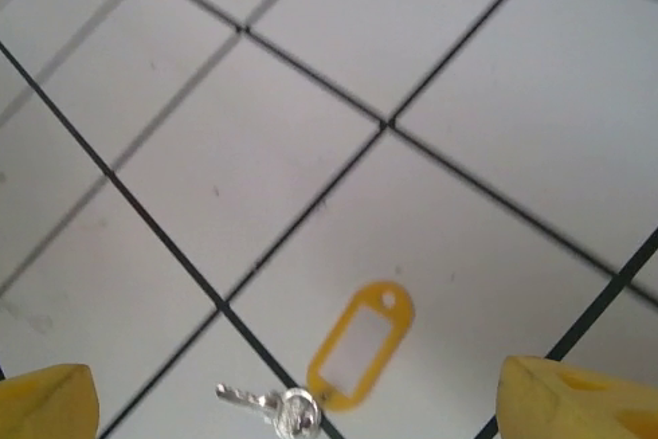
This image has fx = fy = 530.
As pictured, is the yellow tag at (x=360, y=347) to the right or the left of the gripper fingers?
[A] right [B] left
A
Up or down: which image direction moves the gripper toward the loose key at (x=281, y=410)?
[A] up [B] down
B
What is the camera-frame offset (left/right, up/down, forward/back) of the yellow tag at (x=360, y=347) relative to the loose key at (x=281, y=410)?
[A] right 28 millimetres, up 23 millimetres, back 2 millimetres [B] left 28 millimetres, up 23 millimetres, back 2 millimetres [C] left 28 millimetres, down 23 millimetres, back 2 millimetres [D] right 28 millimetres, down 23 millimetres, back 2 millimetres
A
